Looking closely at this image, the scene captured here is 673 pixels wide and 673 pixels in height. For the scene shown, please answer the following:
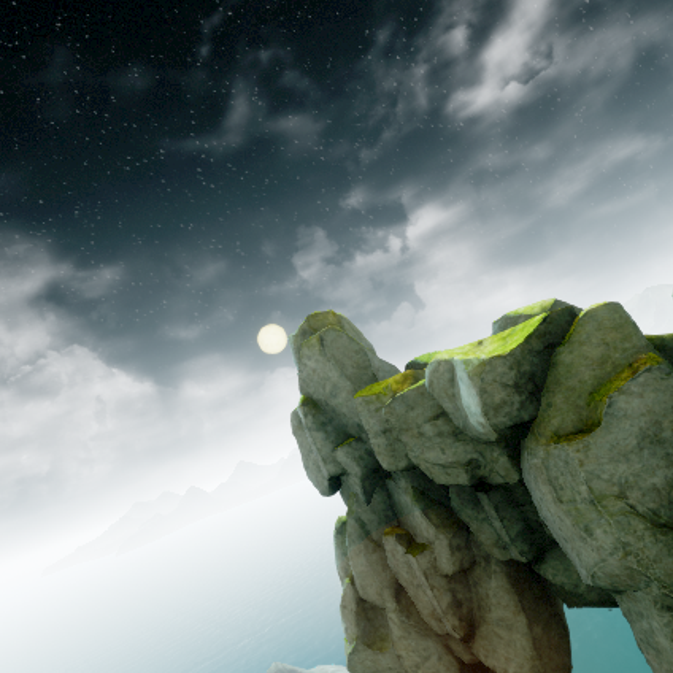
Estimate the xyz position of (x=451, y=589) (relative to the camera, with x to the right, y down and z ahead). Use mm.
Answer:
(3289, 7356, 14081)

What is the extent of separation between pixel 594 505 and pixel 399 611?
907cm

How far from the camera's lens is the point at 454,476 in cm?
1267

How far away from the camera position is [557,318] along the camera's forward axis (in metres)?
11.3

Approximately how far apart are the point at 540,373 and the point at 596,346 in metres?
1.14

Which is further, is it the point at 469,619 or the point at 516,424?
the point at 469,619

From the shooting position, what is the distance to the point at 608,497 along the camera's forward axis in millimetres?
9017

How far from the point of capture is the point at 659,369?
31.6ft

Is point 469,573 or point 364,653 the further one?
point 364,653

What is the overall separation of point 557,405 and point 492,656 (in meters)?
8.62

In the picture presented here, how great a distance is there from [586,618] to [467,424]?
254ft

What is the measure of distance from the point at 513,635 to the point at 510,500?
4.55 metres

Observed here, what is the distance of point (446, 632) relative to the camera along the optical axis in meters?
14.6

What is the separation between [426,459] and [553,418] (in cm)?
373

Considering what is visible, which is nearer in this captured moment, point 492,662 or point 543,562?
point 543,562

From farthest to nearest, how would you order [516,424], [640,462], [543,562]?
1. [543,562]
2. [516,424]
3. [640,462]

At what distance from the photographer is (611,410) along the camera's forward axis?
9504 mm

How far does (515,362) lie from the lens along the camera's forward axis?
10.5m

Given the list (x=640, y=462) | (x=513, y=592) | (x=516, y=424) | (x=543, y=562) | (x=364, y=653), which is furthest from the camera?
(x=364, y=653)

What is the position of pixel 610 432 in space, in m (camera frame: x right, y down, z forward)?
(4.86, 1.81, 9.38)

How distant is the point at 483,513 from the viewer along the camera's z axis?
1303cm

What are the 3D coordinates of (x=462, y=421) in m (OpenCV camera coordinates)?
(2.86, 2.05, 11.77)

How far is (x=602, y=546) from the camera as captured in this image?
29.0 ft
